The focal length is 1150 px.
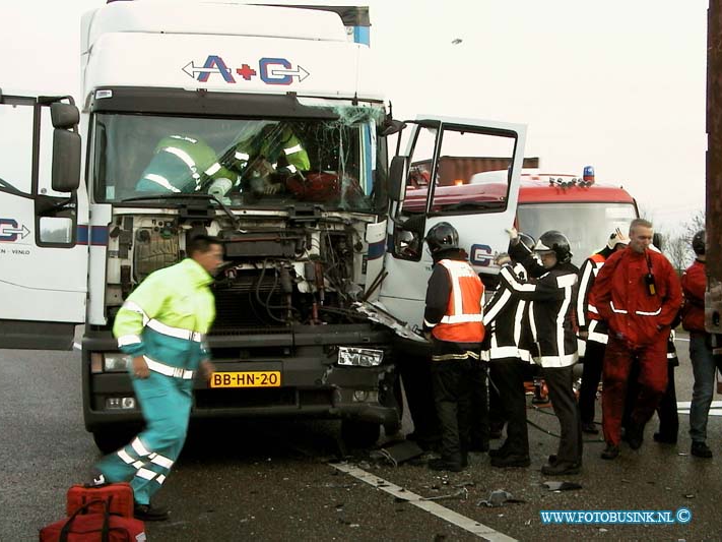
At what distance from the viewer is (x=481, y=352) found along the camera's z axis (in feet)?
29.8

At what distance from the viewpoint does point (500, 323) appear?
28.8ft

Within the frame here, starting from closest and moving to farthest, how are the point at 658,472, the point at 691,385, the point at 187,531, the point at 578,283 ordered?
1. the point at 187,531
2. the point at 658,472
3. the point at 578,283
4. the point at 691,385

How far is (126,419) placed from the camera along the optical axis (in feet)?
27.2

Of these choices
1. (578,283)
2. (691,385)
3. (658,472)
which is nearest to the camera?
(658,472)

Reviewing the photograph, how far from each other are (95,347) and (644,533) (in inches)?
158

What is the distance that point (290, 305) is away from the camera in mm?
8681

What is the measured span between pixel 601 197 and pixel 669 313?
779cm

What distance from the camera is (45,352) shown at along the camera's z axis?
17761 millimetres

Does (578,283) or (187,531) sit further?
(578,283)

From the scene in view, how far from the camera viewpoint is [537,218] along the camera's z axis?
16106 millimetres

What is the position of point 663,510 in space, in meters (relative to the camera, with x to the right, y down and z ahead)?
(1.91, 1.51, 7.20)

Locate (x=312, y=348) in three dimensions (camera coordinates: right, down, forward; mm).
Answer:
(-363, 575, 8545)

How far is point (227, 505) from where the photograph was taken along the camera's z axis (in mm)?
7334

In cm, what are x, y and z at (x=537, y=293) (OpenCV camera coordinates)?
(132, 17, 856)

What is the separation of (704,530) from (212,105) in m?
4.65

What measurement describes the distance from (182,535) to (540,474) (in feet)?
9.69

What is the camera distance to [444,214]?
9468 mm

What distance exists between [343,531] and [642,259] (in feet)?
12.0

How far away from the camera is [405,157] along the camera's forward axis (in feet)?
30.4

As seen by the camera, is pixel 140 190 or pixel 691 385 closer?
pixel 140 190

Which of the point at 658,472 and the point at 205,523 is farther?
the point at 658,472

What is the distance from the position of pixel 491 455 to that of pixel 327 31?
367 cm
